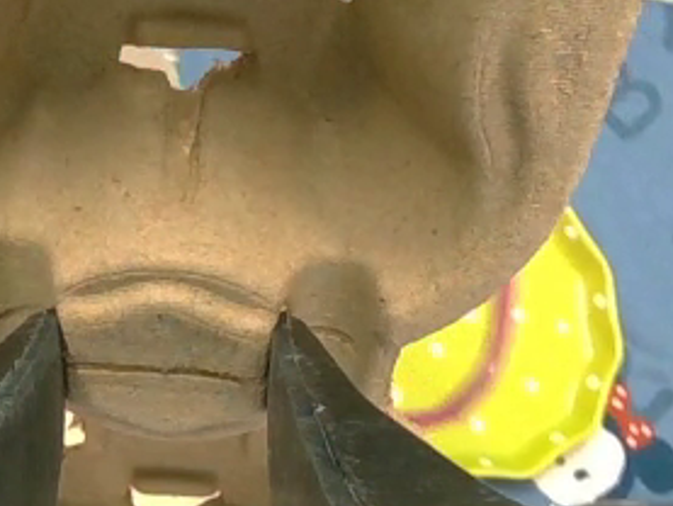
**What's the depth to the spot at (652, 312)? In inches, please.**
24.6

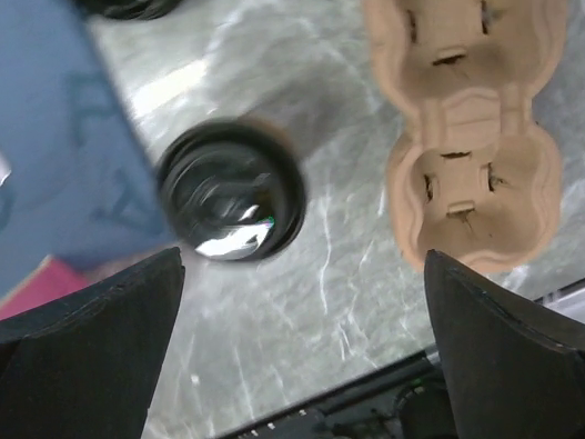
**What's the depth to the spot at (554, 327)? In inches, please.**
3.1

